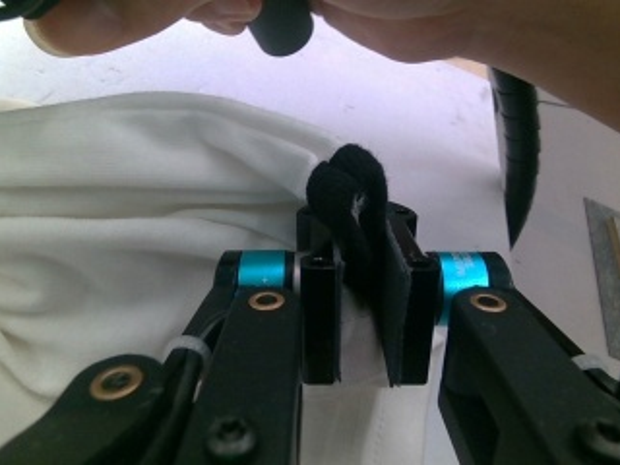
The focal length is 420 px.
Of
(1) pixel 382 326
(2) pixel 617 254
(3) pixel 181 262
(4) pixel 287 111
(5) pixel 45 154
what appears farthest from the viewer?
(2) pixel 617 254

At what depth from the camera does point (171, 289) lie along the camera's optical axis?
14.7 centimetres

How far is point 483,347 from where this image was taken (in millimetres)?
62

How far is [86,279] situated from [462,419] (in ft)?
0.397

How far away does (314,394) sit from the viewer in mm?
142

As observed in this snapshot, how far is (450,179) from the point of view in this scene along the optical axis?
228mm

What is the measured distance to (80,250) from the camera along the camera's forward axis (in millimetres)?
135

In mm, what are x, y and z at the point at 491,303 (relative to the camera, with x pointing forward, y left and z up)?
(73, -32, -12)

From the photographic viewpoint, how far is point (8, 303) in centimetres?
12.9

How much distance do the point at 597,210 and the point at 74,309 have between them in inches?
62.69

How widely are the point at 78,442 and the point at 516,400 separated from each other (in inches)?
2.08

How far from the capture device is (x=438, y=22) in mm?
122

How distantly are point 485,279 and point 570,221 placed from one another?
4.689ft

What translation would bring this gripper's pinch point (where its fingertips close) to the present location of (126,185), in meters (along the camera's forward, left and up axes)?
(0.023, 0.070, 0.023)

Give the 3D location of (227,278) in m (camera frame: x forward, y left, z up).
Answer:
(0.086, 0.017, -0.009)

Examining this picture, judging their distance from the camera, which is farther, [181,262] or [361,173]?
[181,262]

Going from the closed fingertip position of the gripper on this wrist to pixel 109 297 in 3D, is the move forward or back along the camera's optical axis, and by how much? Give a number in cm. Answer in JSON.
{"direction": "forward", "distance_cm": 2.8}

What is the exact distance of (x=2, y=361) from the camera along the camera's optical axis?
12.1cm

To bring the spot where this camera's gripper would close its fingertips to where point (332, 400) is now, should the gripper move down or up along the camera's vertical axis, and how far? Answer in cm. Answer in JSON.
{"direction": "down", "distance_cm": 4.9}

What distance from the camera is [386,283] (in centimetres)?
9.0

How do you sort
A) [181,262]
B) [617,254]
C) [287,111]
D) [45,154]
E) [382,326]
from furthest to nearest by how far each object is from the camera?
[617,254]
[287,111]
[181,262]
[45,154]
[382,326]

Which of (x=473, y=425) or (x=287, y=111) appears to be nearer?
(x=473, y=425)

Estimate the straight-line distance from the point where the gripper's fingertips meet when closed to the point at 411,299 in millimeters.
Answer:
36

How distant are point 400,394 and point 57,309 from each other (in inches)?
4.67

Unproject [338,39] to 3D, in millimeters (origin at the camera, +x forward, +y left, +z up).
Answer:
(285, -19, 131)

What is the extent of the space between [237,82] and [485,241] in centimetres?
15.6

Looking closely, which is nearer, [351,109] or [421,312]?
[421,312]
